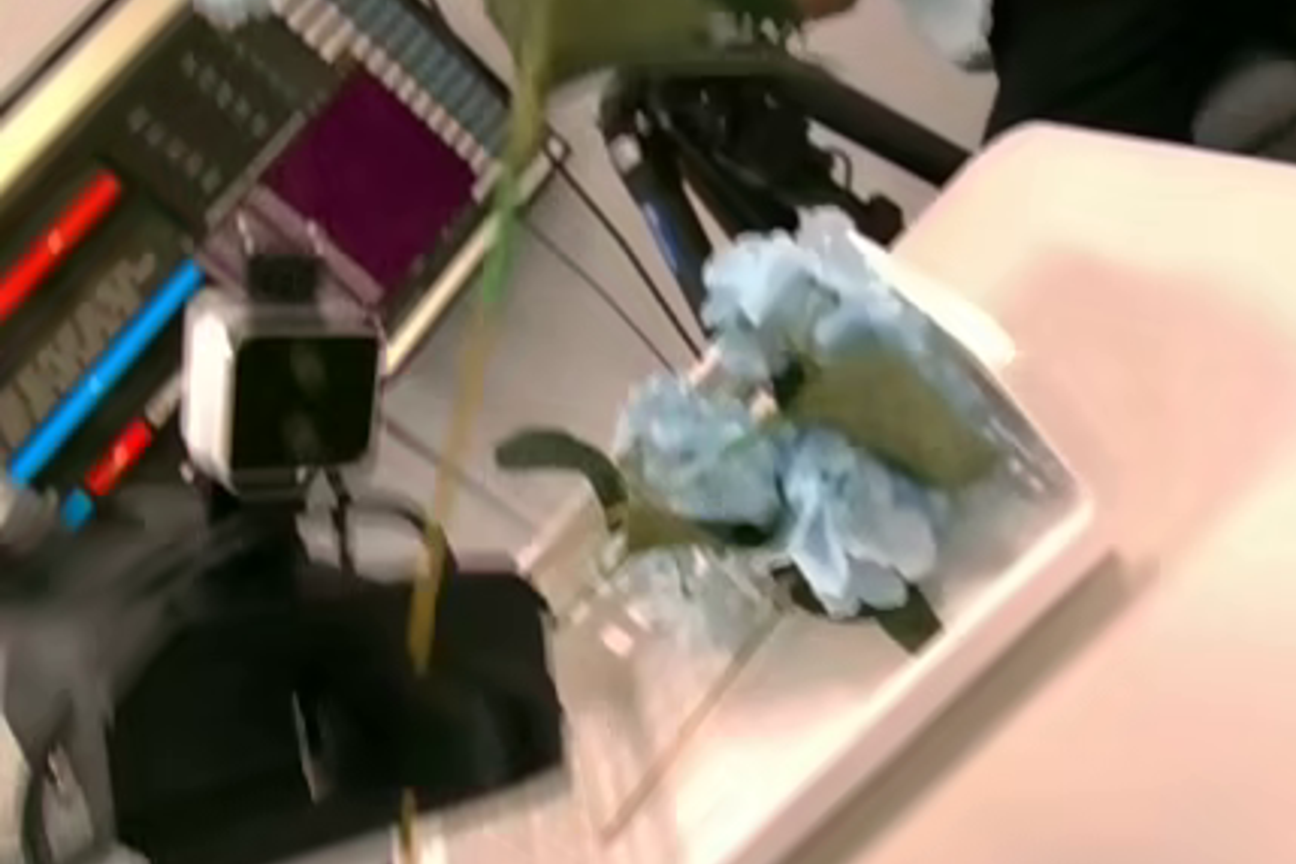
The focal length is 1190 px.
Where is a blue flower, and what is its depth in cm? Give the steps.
Position in the image: (681, 445)
Edges: (680, 515), (727, 401)
Span in the image = √((727 − 680)² + (515 − 401)²) = 123 px
Real span ≈ 6.5 cm
Depth = focal length × real span / span in the image = 1190 × 6.5 / 123 = 62.9 cm
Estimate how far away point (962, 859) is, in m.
0.496
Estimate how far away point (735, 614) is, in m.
0.725
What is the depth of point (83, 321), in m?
1.584
